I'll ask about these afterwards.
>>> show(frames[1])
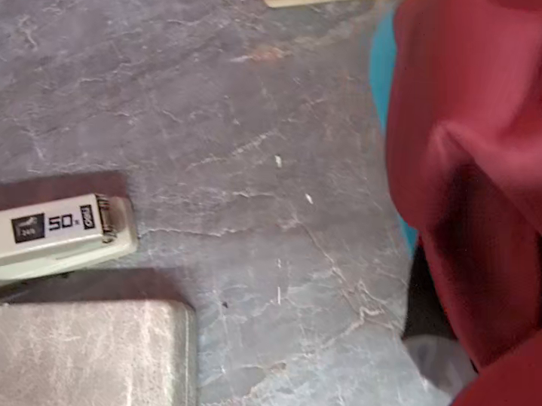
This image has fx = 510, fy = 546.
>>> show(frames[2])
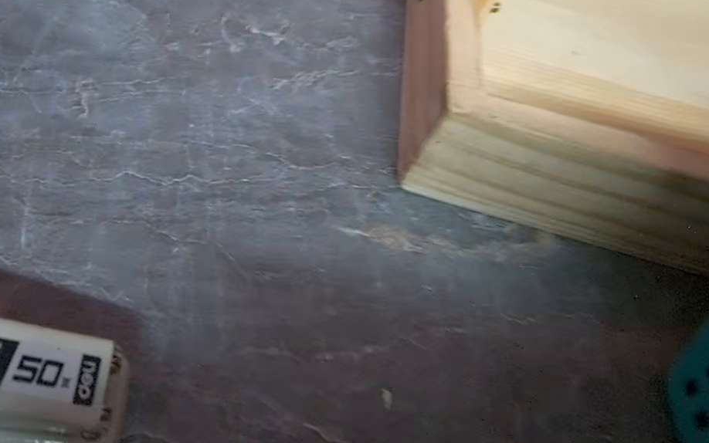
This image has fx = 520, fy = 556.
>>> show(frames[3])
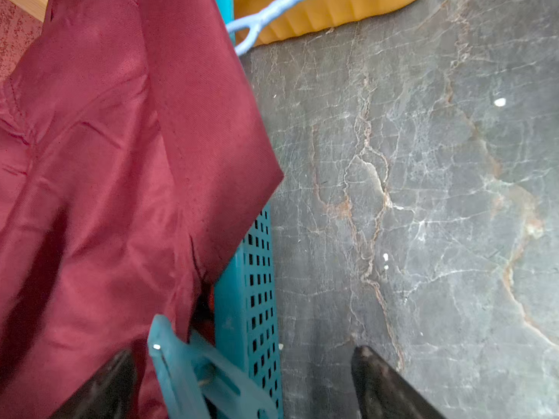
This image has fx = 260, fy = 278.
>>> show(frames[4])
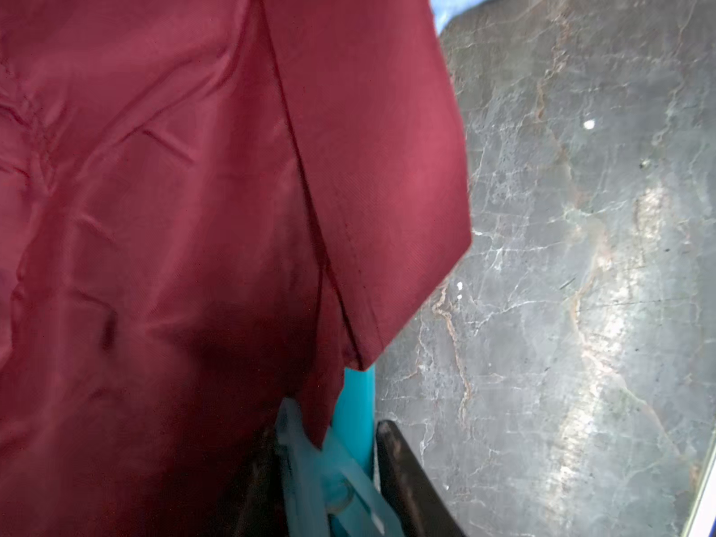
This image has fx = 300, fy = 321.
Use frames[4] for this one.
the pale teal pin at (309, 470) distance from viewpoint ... 72 mm
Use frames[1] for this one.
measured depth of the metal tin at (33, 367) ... 298 mm
